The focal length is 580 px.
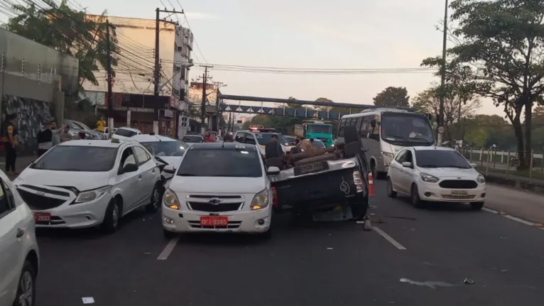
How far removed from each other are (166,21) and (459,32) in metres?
21.0

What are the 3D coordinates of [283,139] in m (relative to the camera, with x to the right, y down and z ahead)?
(0.56, -0.64, 27.69)

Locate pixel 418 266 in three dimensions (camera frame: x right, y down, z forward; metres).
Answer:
(2.07, 1.61, 8.27)

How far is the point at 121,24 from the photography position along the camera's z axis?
69.3 m

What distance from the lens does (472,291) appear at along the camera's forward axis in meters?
6.99

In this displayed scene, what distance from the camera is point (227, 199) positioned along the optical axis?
30.3 ft

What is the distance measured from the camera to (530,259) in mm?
9102

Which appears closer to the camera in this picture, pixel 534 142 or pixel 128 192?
pixel 128 192

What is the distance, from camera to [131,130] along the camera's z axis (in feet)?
97.6

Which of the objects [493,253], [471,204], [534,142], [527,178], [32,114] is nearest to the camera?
[493,253]

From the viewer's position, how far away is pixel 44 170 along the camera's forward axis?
10102mm

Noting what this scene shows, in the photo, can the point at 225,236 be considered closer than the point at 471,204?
Yes

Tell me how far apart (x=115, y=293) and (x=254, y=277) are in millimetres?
1751

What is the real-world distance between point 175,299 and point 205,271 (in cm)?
136

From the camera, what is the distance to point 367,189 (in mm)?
11297

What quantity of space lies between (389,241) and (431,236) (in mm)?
1061

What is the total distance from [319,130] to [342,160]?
43597 mm

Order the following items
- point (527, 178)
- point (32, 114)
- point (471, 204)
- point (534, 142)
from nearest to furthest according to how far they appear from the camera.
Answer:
point (471, 204) → point (527, 178) → point (32, 114) → point (534, 142)

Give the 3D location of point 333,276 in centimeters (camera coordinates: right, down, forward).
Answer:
(79, 159, 754)

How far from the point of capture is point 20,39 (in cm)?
2608

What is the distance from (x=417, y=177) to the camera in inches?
589

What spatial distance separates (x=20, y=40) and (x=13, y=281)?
24.0 meters

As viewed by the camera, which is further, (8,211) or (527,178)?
(527,178)
